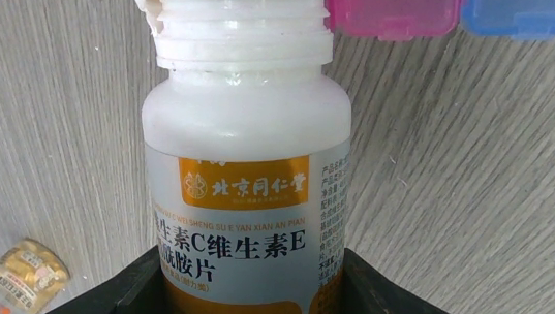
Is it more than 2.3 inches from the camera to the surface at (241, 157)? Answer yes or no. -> Yes
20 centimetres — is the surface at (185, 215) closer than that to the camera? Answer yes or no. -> Yes
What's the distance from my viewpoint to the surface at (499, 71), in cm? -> 12.7 centimetres
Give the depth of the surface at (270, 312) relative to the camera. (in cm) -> 10.0 centimetres
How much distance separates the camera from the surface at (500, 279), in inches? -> 6.6 inches
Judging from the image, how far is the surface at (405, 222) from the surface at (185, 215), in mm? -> 104 millimetres
